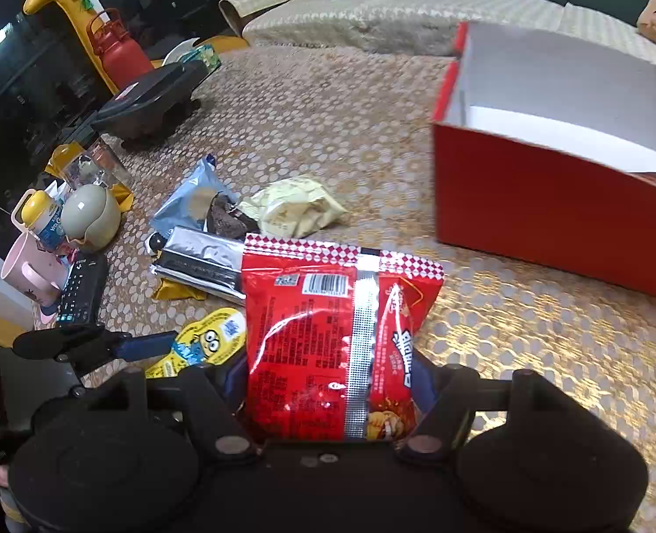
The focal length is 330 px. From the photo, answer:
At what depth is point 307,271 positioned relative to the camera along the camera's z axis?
136 mm

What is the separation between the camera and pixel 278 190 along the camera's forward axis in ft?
0.816

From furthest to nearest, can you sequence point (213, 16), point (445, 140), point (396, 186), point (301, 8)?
point (213, 16), point (301, 8), point (396, 186), point (445, 140)

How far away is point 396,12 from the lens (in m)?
0.771

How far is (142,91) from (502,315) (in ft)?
1.883

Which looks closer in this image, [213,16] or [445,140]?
[445,140]

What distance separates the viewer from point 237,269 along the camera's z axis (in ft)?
0.795

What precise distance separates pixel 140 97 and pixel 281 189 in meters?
0.369

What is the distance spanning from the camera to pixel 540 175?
137 millimetres

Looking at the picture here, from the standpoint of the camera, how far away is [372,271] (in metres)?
0.136

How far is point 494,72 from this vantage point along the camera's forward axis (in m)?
0.264

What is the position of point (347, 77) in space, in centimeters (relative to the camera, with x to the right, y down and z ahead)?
(2.9, -27.8, 42.2)

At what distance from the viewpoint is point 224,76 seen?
23.07 inches

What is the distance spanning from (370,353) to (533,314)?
13.9 cm

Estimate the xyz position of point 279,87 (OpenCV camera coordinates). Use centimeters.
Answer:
(-7.7, -28.6, 46.3)

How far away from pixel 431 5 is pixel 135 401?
1123mm

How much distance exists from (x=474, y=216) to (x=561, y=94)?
0.218 m

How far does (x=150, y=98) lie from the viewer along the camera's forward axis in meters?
0.419

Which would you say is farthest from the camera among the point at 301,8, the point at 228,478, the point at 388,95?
the point at 301,8

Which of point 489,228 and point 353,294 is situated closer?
point 353,294

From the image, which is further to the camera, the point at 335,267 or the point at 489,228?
the point at 489,228

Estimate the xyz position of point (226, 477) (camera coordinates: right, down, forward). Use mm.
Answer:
(-18, 37, 46)

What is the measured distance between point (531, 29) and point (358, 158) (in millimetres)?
230
